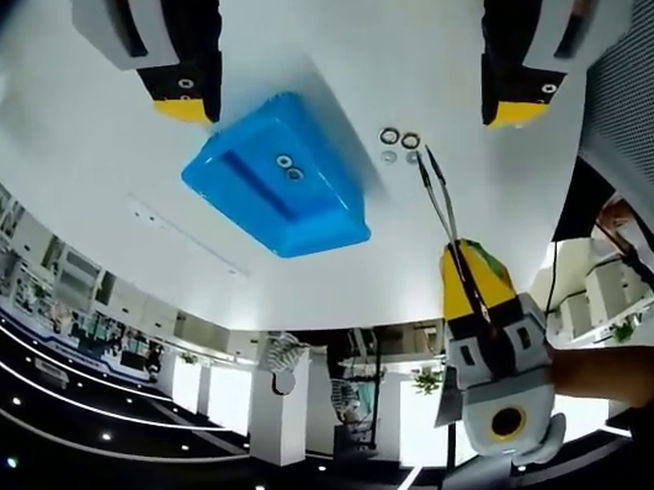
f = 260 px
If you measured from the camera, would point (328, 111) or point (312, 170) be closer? point (328, 111)
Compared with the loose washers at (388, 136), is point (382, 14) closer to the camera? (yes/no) yes
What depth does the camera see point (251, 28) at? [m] 0.136 meters
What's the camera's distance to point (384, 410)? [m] 3.584 meters
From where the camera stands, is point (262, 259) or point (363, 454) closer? point (262, 259)
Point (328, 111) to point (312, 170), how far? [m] 0.072 meters
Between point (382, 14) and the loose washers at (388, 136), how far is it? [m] 0.113 meters
